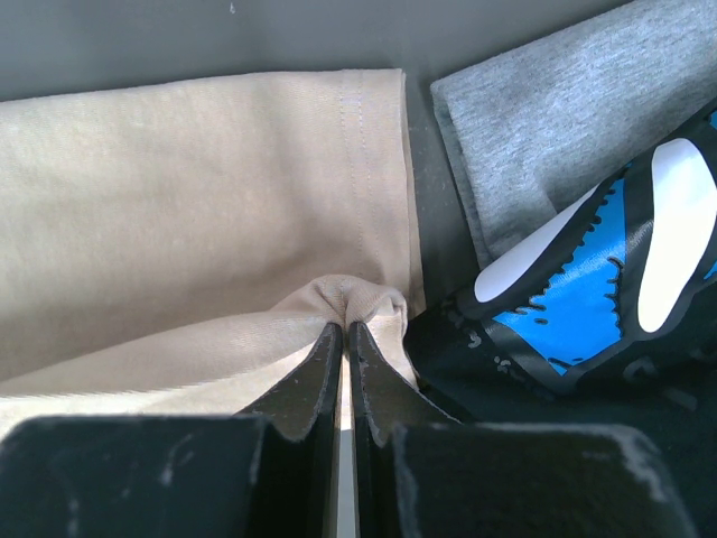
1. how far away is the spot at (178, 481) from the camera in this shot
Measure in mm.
Roughly 31 mm.
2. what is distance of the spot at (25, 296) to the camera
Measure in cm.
The depth is 19.5 cm.
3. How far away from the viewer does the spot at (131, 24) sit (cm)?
Close to 16.1 cm.
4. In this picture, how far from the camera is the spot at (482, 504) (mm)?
Around 30 mm.
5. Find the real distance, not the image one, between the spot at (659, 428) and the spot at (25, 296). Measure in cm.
Roughly 27.6 cm in a straight line.
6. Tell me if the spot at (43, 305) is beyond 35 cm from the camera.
no
